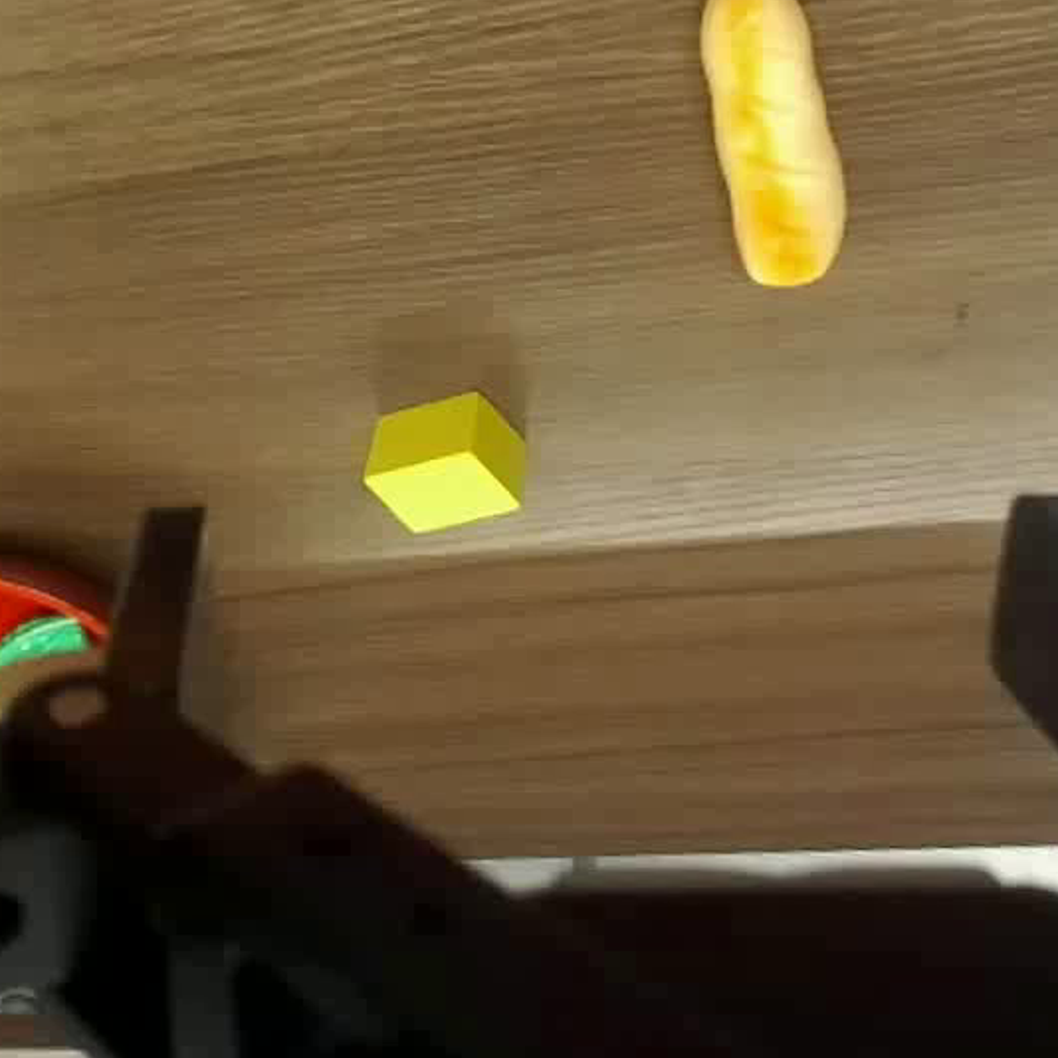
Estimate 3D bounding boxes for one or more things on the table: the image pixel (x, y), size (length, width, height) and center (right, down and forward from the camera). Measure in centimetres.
1. yellow cube: [456, 460]; [4.9, 3.1, 3.9]; [-2.7, -2.6, 50.7] cm

